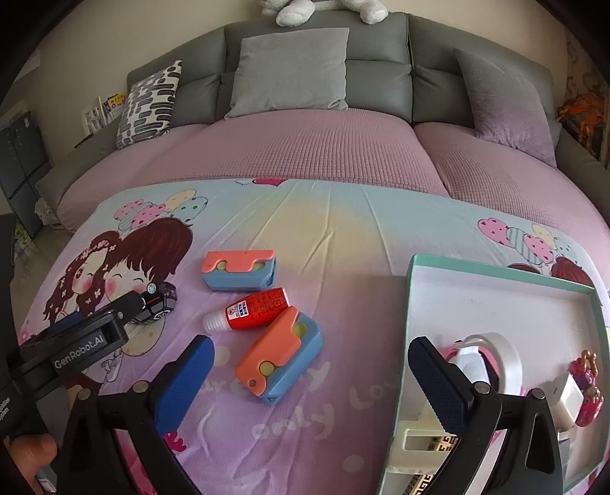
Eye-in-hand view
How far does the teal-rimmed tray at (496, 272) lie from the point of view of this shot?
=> 168 mm
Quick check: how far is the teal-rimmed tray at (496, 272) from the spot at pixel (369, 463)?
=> 193 mm
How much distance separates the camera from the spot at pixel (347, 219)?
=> 258 mm
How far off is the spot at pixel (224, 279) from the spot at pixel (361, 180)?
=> 267 mm
